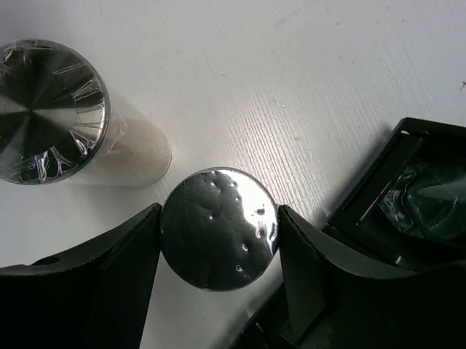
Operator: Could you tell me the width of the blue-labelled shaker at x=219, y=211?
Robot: 5.3 cm
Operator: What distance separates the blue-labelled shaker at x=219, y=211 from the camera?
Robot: 12.9 cm
